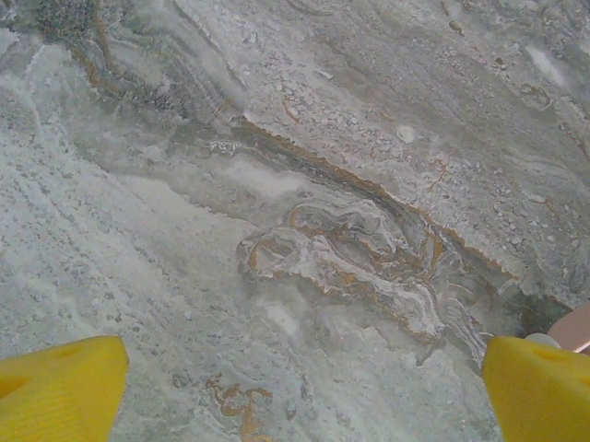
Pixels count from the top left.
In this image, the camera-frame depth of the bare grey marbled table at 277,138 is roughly 18 cm.
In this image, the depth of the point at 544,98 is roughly 22 cm.
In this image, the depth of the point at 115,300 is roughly 15 cm.
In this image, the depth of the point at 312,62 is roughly 19 cm.
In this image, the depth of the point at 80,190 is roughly 15 cm.
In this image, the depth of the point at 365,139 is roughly 19 cm.
